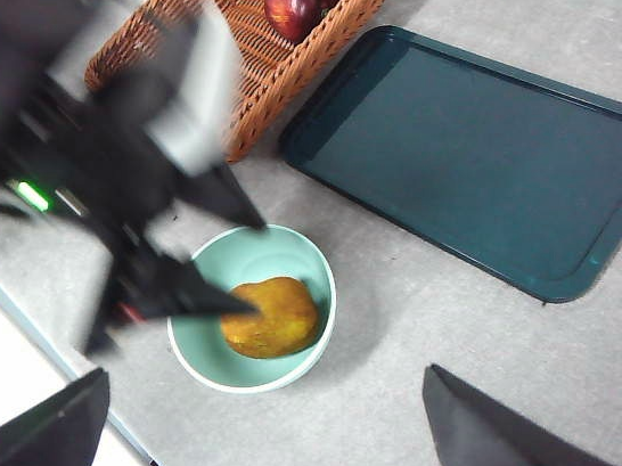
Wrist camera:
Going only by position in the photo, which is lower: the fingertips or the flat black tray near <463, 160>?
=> the fingertips
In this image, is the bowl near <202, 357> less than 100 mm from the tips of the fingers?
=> nope
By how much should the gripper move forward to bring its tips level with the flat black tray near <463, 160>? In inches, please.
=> about 11.7 in
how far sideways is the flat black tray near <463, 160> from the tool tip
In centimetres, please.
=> right by 15.2 cm
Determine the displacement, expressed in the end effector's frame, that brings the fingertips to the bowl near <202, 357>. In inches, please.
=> left by 1.8 in, down by 4.8 in, forward by 8.1 in
